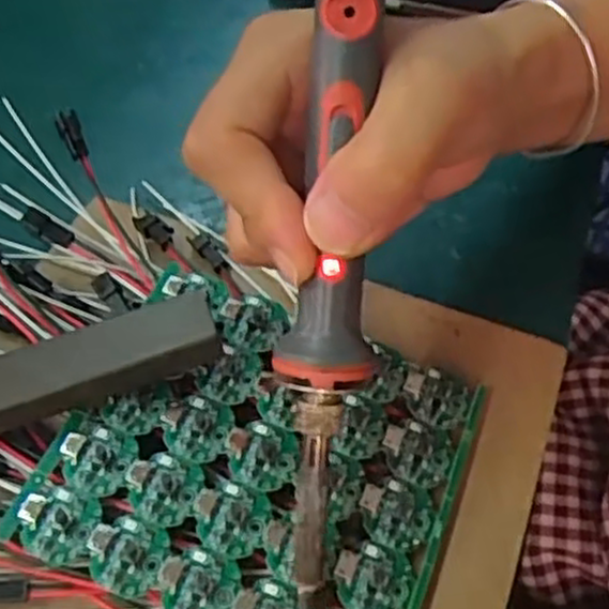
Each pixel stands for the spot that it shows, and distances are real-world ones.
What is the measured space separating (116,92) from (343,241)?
241mm

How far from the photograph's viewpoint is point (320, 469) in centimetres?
22.8

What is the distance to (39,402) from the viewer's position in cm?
25.8

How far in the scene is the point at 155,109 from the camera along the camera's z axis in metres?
0.397

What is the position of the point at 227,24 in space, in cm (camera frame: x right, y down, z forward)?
(-4.0, -14.4, 41.9)

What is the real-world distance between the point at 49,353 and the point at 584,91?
19.8cm

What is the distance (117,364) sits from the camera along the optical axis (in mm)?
257

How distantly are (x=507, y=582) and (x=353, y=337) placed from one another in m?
0.095

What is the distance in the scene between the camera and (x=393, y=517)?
257 mm

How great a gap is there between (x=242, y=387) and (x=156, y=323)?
1.44 inches

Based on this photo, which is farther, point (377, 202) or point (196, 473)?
point (196, 473)

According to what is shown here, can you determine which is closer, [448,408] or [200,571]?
[200,571]

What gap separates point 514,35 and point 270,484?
159mm

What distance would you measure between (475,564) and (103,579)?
11.0 centimetres

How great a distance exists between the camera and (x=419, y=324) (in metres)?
0.307

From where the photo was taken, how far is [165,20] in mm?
425

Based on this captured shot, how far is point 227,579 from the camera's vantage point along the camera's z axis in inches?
9.51

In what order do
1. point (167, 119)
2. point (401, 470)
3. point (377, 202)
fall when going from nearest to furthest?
point (377, 202)
point (401, 470)
point (167, 119)

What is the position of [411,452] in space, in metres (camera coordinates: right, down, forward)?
(0.034, 0.047, 0.270)

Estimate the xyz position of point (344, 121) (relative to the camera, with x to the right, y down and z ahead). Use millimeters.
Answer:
(10, -47, 210)

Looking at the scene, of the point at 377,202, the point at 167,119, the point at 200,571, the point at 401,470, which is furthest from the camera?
the point at 167,119

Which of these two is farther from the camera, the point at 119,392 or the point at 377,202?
the point at 119,392

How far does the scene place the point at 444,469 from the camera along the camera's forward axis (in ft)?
0.883
